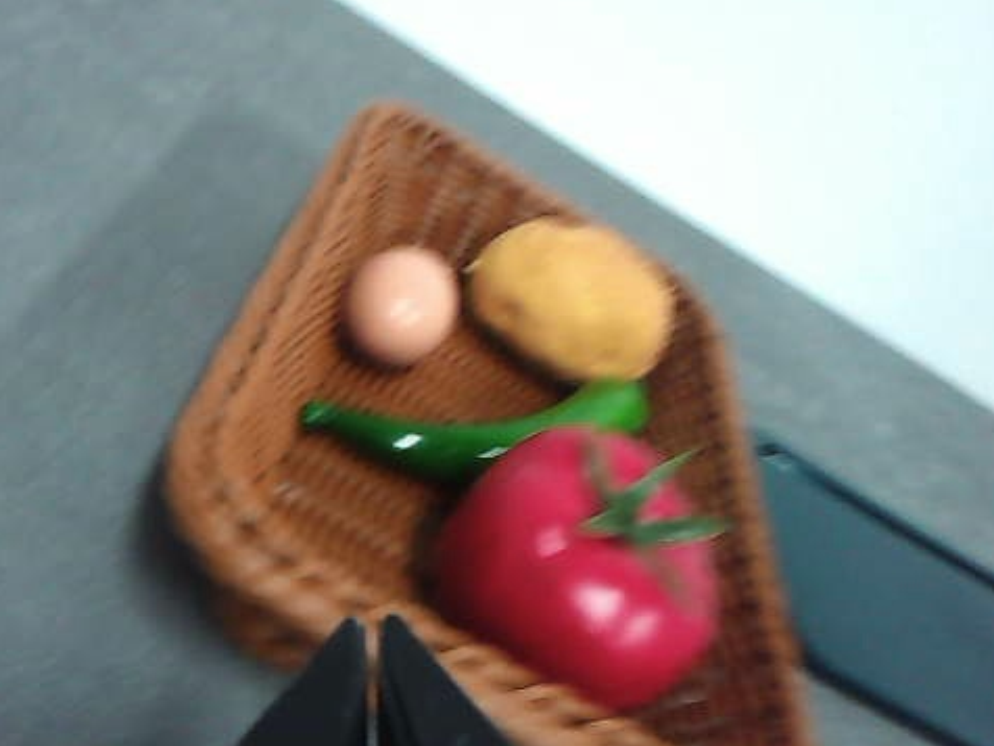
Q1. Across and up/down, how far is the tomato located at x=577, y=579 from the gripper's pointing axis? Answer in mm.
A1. Aligning the claw with the tomato located at x=577, y=579 in the tool frame takes 52 mm right and 56 mm down.

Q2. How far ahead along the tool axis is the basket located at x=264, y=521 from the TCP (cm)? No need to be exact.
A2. The forward offset of the basket located at x=264, y=521 from the gripper's fingertips along the gripper's axis is 10 cm.

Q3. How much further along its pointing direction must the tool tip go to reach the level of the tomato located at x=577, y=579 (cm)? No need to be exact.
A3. Ignoring sideways offset, the tomato located at x=577, y=579 is ahead of the fingertips along the tool axis by 11 cm.

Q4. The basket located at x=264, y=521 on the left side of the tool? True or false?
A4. true

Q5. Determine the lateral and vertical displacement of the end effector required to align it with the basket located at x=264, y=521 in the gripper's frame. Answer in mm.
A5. The sideways and vertical offset from the gripper's axis to the basket located at x=264, y=521 is 27 mm left and 30 mm down.

